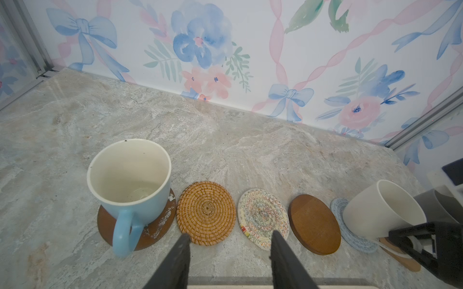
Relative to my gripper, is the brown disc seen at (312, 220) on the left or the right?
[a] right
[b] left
[a]

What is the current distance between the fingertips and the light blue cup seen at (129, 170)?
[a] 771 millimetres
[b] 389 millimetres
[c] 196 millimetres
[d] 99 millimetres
[c]

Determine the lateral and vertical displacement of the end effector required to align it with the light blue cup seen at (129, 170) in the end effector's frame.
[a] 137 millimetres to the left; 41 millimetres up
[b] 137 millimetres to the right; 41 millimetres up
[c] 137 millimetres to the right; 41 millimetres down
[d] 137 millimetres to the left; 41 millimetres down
[d]

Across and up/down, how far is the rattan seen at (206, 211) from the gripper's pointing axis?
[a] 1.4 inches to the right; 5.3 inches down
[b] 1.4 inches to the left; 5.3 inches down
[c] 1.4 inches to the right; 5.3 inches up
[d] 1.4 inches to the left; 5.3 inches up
[b]

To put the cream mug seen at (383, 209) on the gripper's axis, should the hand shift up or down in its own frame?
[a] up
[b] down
[b]

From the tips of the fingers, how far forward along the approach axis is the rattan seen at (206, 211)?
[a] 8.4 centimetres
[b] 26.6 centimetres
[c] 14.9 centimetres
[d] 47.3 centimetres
[c]

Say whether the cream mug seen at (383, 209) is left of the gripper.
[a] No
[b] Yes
[a]

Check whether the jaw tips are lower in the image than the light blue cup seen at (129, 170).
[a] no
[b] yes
[b]

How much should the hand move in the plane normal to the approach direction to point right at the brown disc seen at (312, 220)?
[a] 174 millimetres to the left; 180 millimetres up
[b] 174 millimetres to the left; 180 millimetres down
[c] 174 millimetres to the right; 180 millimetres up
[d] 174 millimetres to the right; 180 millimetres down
[d]

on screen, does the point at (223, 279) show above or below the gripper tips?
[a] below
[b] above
[a]

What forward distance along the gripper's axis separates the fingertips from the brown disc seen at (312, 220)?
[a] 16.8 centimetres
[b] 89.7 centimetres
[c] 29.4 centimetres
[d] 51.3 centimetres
[a]

